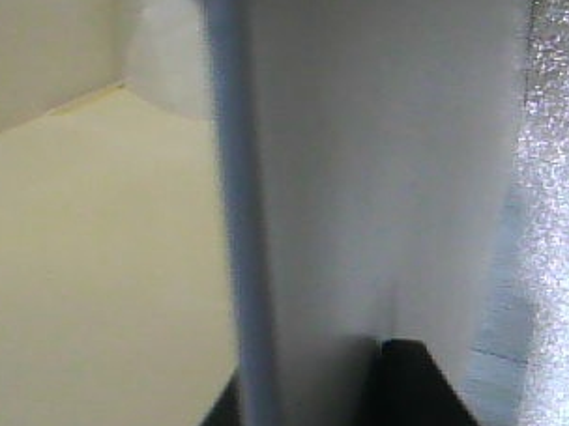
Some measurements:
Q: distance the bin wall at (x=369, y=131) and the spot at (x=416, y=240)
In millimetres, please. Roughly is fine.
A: ~41 mm
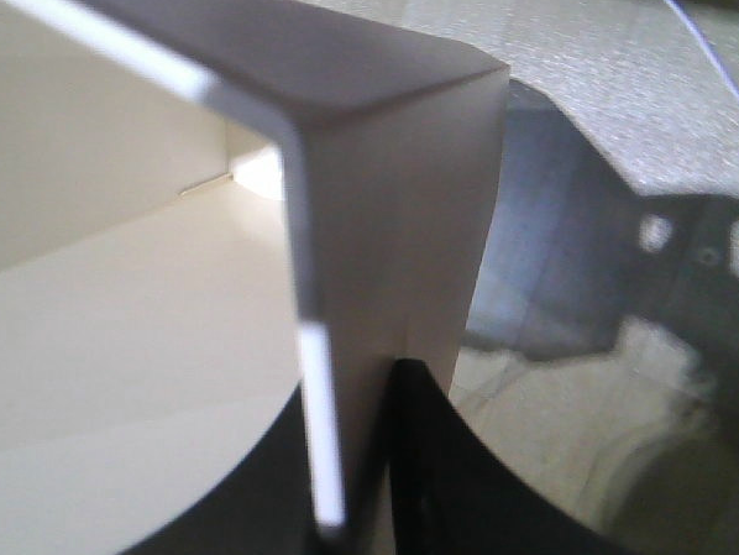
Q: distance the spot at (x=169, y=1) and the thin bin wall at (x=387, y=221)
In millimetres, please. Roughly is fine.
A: ~54 mm
